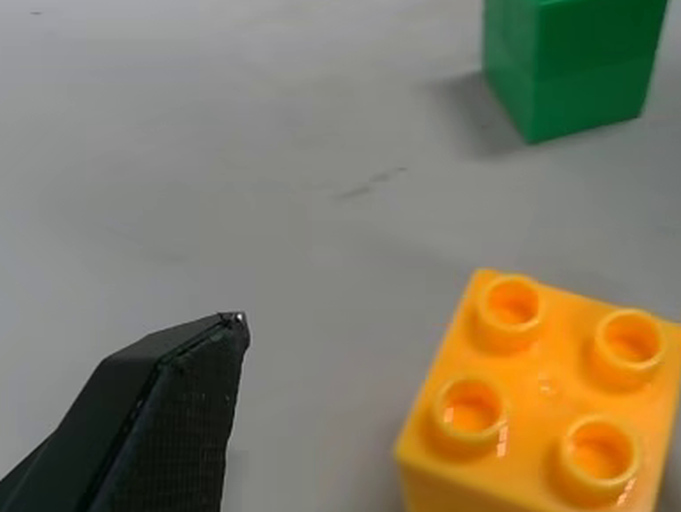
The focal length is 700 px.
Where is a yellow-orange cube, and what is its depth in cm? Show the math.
Pixel: (546, 456)
Edges: (424, 383), (660, 480)
Size in the image = sqrt((660 - 424)^2 + (480 - 383)^2) = 255 px
True size: about 3.2 cm
Distance from the camera = focal length * true size / size in the image = 700 * 3.2 / 255 = 8.8 cm
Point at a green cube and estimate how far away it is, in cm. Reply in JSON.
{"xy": [574, 18], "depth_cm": 14.1}
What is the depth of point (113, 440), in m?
0.07
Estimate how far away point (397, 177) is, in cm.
15.6
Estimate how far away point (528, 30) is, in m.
0.14
